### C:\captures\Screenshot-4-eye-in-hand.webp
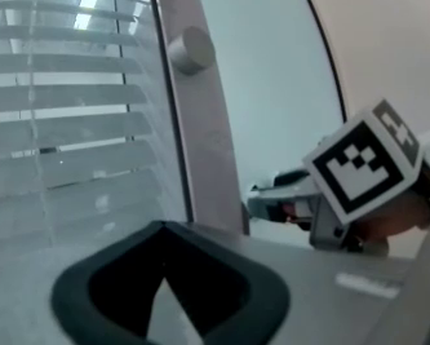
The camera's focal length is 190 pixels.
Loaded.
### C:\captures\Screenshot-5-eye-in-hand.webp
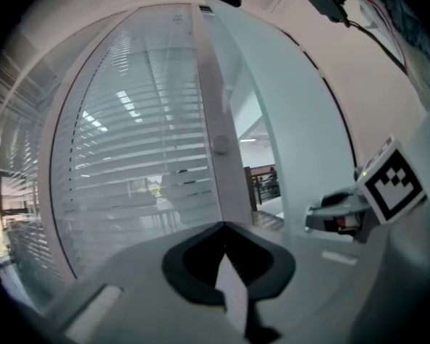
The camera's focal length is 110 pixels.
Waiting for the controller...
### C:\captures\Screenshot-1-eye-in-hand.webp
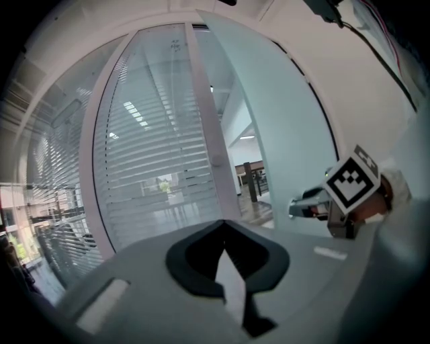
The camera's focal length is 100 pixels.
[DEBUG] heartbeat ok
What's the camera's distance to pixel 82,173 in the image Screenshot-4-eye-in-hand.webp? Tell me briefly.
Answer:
96 mm from the camera.
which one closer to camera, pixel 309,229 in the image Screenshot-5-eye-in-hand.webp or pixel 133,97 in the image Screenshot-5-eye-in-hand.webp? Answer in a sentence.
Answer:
Pixel 309,229 in the image Screenshot-5-eye-in-hand.webp is in front.
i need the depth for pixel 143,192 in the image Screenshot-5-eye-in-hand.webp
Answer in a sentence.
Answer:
It's roughly 157 mm from the lens.
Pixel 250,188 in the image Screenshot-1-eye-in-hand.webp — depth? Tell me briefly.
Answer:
About 2606 mm.
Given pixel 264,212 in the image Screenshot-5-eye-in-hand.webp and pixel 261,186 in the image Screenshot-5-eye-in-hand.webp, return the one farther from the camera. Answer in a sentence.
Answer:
Pixel 261,186 in the image Screenshot-5-eye-in-hand.webp is the farther one.
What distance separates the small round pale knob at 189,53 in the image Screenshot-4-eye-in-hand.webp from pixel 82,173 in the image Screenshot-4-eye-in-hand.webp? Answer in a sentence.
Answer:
The distance is about 100 mm.
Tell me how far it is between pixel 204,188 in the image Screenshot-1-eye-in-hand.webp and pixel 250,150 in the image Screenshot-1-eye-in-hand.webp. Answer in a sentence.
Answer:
That's roughly 3551 mm.
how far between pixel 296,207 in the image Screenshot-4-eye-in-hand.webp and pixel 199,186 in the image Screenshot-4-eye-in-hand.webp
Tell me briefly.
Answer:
About 119 mm, straight-line.
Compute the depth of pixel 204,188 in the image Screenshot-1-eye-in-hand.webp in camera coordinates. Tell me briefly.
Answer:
Around 254 mm.
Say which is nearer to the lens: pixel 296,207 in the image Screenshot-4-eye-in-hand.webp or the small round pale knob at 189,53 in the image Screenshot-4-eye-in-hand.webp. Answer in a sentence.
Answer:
The small round pale knob at 189,53 in the image Screenshot-4-eye-in-hand.webp is in front.
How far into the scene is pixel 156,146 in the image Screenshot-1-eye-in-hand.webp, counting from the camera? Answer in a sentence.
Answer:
The depth is 236 mm.
